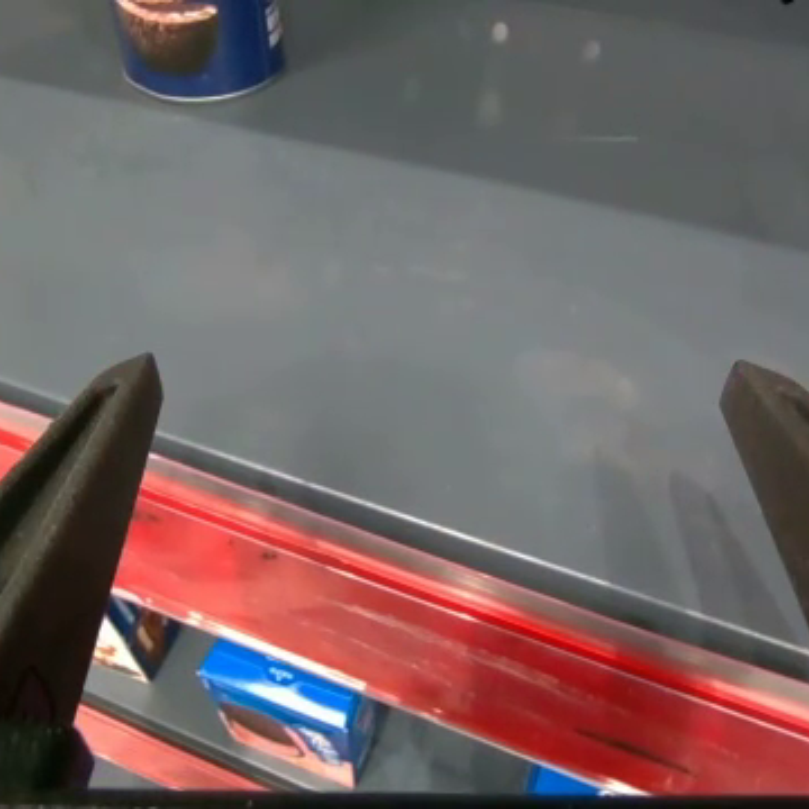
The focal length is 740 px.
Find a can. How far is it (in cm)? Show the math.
Position in the image: (201, 48)
Opposite edges: (122, 50), (282, 50)
Size in pixels = 282 - 122 = 160 px
Physical size ≈ 5.7 cm
Depth = focal length × physical size / size in pixels = 740 × 5.7 / 160 = 26.4 cm
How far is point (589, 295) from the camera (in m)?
0.203
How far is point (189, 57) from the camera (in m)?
0.258
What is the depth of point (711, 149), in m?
0.250
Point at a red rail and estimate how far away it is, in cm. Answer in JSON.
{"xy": [655, 717], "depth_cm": 15.2}
